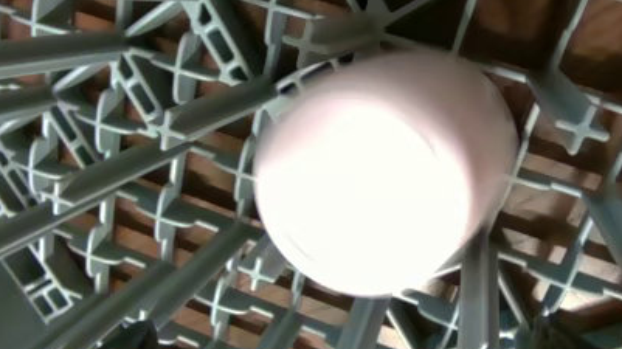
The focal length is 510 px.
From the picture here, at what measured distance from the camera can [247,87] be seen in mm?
206

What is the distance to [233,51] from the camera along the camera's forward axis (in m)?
0.229

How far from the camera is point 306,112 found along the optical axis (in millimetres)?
127

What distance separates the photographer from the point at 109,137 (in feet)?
0.840

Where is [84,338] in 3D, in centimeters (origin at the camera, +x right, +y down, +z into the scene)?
(-9.5, 6.9, 21.8)

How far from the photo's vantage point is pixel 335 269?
0.136m

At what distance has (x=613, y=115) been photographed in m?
0.192

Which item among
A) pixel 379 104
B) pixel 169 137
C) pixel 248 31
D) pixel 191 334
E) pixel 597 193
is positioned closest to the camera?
pixel 379 104

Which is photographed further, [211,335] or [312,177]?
[211,335]

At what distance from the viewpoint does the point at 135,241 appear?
0.287m

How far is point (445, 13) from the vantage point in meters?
0.197

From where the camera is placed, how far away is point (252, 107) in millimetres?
199

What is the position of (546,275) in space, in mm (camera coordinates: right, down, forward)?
(100, 43, 205)

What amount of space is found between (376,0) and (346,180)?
0.332 feet

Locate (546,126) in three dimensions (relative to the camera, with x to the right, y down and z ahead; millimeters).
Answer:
(98, -20, 202)

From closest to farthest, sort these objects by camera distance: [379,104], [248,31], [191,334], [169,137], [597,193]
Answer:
[379,104] → [169,137] → [597,193] → [248,31] → [191,334]

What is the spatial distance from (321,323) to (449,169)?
167 millimetres

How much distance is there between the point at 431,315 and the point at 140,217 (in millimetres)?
163

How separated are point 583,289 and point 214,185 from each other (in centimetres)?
17.9

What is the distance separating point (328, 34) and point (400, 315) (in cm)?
15.2

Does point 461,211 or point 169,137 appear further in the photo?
point 169,137

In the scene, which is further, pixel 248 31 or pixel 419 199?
pixel 248 31

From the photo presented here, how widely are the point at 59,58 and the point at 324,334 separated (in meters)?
0.174
